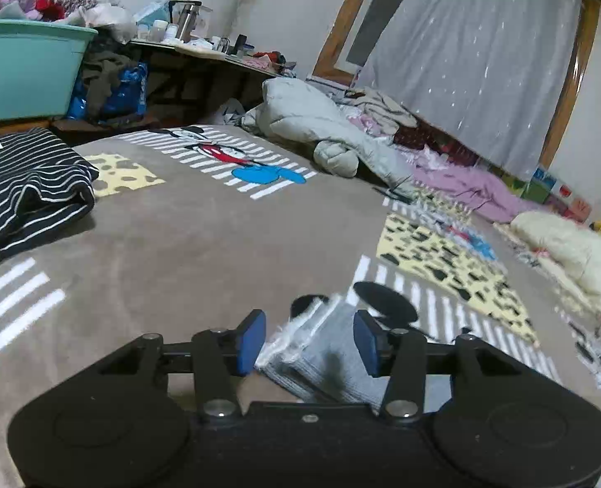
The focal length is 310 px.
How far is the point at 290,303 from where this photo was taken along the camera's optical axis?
9.77 inches

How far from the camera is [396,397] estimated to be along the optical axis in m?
0.06

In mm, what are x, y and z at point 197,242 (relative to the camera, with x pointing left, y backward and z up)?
(95, -273, 1)

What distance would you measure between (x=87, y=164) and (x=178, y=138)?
35.2cm

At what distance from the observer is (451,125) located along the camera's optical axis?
4.688 feet

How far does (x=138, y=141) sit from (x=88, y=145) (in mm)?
102

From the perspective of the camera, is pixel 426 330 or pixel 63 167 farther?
pixel 426 330

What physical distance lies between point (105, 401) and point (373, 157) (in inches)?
30.89

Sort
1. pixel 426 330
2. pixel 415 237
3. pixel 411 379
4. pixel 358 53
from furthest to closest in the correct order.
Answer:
pixel 358 53, pixel 415 237, pixel 426 330, pixel 411 379

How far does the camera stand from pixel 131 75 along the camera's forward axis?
0.83 meters

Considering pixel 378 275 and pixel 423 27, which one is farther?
pixel 423 27

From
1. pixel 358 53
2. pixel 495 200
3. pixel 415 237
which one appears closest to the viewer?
pixel 415 237

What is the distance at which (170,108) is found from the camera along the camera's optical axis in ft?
5.38

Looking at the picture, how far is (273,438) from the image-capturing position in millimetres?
51

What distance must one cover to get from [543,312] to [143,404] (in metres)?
0.67

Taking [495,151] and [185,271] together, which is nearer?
[185,271]

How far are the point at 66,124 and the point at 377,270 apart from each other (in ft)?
3.22

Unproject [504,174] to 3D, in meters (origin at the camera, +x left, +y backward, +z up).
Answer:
(-1.151, -1.439, 0.397)

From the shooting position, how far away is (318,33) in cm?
154.7

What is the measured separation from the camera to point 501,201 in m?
1.18

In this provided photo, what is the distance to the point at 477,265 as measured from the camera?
0.53m

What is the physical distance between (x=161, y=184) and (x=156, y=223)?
0.324 feet

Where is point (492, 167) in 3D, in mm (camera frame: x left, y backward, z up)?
(-1071, -1448, 434)
